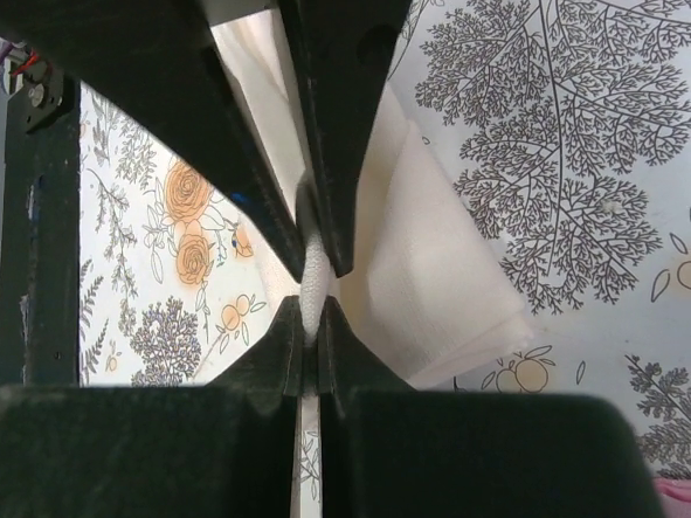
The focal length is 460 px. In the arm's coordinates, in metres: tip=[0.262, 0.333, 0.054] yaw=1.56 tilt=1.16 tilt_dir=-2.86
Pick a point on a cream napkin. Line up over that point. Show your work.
Cream napkin: at (427, 298)
Going straight down, the gripper lands at: (368, 313)
Error right in the picture ~ 0.031 m
Error up in the picture ~ 0.003 m
Picture right, in the arm's axes = (cos(yaw), sin(yaw)) = (cos(1.56), sin(1.56)) = (0.011, 1.000)
Picture up, in the arm's axes = (-sin(yaw), cos(yaw)) = (-1.000, 0.011)
Move = error right * picture right + error up * picture up = 0.031 * (0.011, 1.000) + 0.003 * (-1.000, 0.011) = (-0.003, 0.031) m
New position = tip + move = (0.262, 0.333) + (-0.003, 0.031) = (0.259, 0.364) m
Length of the move = sqrt((-0.003)**2 + 0.031**2) = 0.031 m
Lined up to begin with (within 0.02 m)? 0.031 >= 0.02, so no
